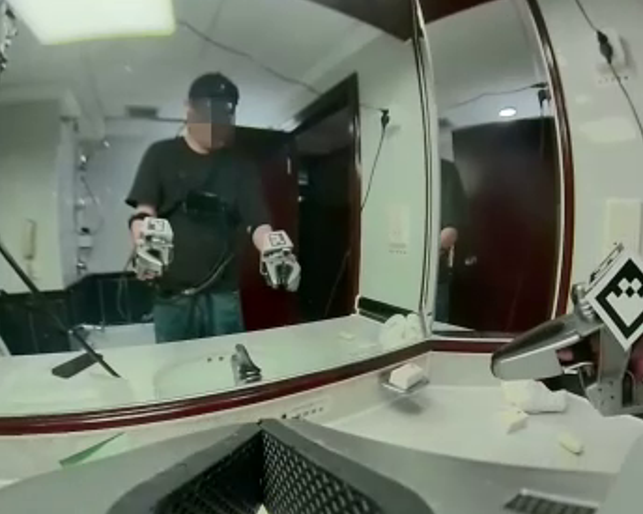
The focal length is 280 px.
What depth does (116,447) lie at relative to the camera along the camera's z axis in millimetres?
242

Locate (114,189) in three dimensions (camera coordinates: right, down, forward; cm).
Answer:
(-155.1, -55.6, 177.2)

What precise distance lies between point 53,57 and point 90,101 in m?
0.47

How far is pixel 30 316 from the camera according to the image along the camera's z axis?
108.1 cm

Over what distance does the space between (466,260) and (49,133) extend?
7.626 ft

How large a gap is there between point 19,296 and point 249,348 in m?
1.48

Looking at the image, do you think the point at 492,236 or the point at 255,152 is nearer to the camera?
the point at 492,236

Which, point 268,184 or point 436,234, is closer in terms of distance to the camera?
point 436,234

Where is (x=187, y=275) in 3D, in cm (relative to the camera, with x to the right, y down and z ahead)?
(-50.1, 6.7, 98.0)

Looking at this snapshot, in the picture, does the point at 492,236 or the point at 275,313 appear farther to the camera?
the point at 275,313

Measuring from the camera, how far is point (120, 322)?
6.291 feet

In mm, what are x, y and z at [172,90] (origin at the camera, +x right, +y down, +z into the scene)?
(-888, -1091, 1498)

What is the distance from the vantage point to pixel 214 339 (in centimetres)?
98.2

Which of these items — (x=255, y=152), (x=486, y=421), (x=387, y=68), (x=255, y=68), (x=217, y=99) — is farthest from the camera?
(x=255, y=152)

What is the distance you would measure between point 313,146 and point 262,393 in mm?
1518

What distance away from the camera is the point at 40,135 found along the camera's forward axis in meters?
1.06

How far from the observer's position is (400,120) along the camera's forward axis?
1087 mm

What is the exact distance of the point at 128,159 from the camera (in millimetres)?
1814

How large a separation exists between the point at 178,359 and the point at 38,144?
154.8 cm

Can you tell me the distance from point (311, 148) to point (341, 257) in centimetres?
69.6

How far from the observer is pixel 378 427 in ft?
1.77

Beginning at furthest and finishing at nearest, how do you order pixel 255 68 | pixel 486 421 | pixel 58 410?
pixel 255 68, pixel 486 421, pixel 58 410

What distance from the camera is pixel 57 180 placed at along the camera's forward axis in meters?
1.15
